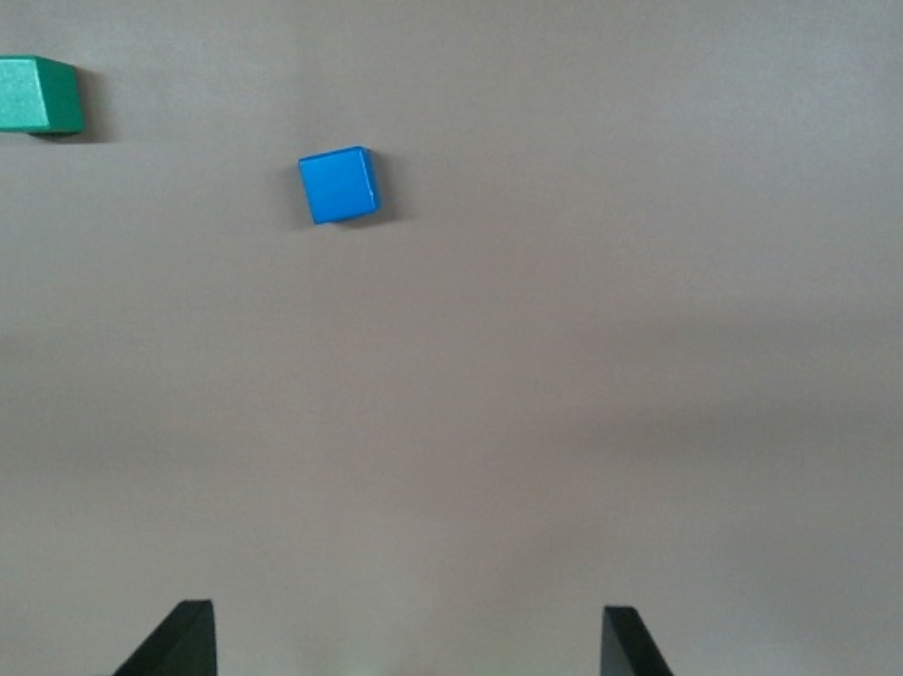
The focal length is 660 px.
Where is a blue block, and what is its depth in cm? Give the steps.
Location: (339, 177)
Endpoints: (332, 152), (349, 218)
Apparent size = √((349 - 332)² + (218 - 152)²) = 68 px
True size ≈ 4.9 cm
Distance = focal length × true size / apparent size = 660 × 4.9 / 68 = 47.6 cm
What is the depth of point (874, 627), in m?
0.687
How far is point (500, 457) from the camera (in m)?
0.618
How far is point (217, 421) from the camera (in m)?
0.601
